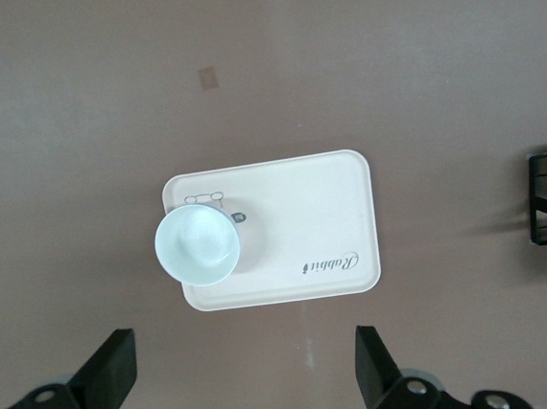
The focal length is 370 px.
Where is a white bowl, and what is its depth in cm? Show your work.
Position in the image: (196, 238)
Opposite edges: (154, 245), (239, 245)
Apparent size = 239 - 154 = 85 px
Physical size ≈ 11.7 cm
Depth = focal length * physical size / apparent size = 370 * 11.7 / 85 = 50.9 cm
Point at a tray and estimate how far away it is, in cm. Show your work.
Position in the image: (302, 209)
Opposite edges: (262, 163), (284, 302)
Apparent size = sqrt((284 - 262)^2 + (302 - 163)^2) = 141 px
Physical size ≈ 22.1 cm
Depth = focal length * physical size / apparent size = 370 * 22.1 / 141 = 58.0 cm
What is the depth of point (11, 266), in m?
0.604
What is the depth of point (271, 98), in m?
0.525
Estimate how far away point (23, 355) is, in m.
0.635
